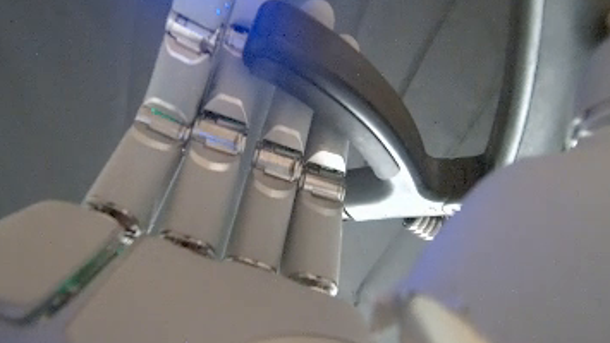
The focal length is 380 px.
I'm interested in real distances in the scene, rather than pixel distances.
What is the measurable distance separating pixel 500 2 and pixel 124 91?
1.648 ft

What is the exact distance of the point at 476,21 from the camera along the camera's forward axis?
0.484 metres

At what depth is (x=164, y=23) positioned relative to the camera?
1.611 feet

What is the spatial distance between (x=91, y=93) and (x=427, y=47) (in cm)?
46.8

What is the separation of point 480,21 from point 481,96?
0.091 m

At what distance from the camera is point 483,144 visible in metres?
0.557

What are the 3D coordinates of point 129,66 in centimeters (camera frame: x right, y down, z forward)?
(-24.6, -13.7, 51.9)

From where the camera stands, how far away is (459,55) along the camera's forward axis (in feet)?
1.649

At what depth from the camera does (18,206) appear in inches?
25.08

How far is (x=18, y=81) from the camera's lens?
53.5 cm

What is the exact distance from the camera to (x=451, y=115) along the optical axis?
0.537 m

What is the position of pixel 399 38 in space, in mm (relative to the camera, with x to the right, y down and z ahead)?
(117, -155, 494)

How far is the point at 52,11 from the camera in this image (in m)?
0.490

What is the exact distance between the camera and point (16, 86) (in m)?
0.538

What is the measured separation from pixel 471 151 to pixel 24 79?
0.654 meters

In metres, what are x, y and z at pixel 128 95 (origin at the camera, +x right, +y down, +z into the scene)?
(-0.258, -0.102, 0.537)
